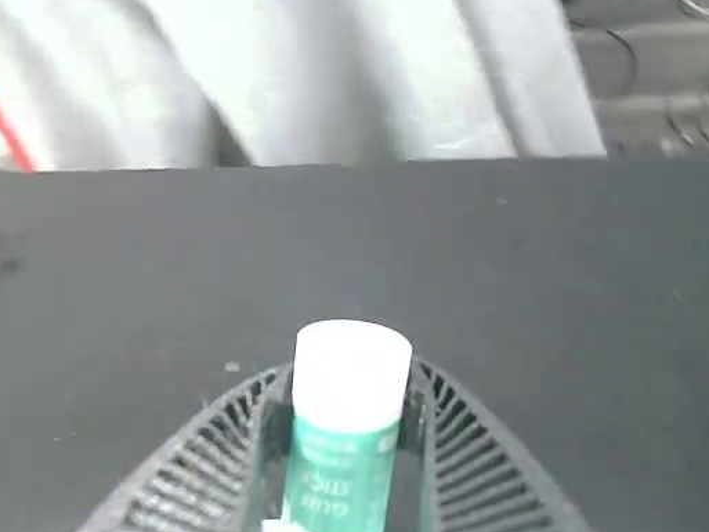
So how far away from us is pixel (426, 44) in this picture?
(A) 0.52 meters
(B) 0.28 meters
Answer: (A)
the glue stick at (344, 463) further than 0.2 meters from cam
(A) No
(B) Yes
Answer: (A)
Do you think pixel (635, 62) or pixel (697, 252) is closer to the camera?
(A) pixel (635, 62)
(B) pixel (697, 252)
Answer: (B)
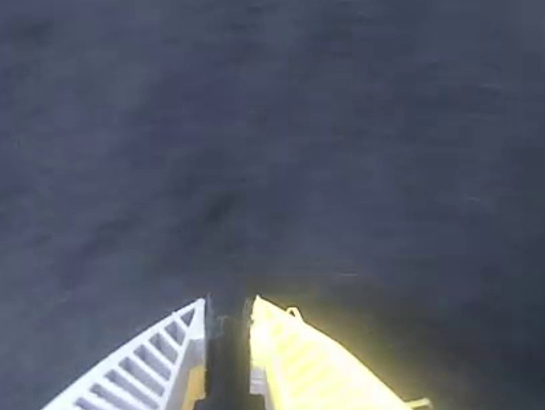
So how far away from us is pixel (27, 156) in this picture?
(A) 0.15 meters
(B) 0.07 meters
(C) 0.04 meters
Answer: (A)
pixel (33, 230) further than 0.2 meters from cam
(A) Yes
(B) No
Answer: (B)
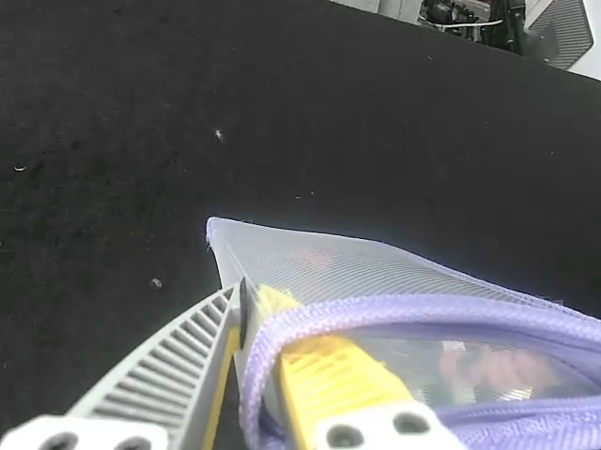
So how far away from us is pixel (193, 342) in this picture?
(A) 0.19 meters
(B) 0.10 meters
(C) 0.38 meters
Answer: (B)
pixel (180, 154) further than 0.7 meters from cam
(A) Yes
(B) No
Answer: (B)
